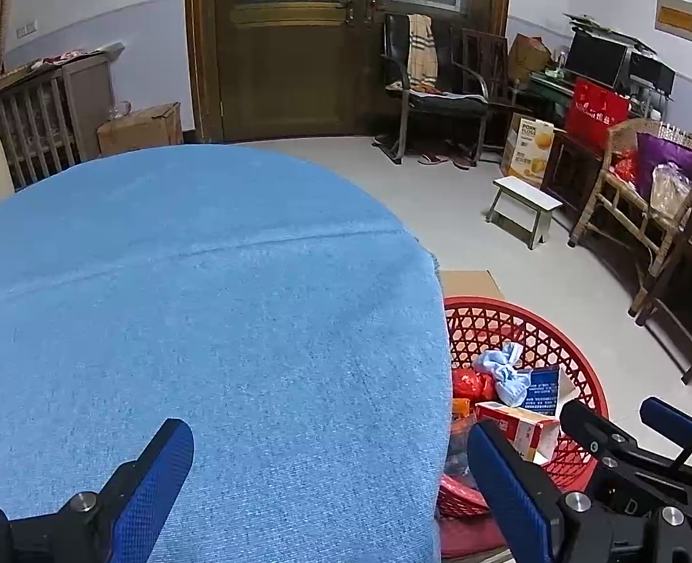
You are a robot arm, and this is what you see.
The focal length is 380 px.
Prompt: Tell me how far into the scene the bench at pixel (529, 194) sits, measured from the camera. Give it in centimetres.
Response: 155.7 centimeters.

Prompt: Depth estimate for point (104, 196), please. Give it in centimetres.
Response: 48.4 centimeters.

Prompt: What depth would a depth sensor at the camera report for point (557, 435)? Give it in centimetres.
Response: 30.7 centimeters.

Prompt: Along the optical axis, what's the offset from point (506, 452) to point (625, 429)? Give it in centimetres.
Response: 77.9 centimeters.

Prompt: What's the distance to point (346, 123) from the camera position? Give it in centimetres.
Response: 264.8 centimeters.

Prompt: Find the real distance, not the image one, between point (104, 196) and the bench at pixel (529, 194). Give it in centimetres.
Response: 163.6 centimeters.

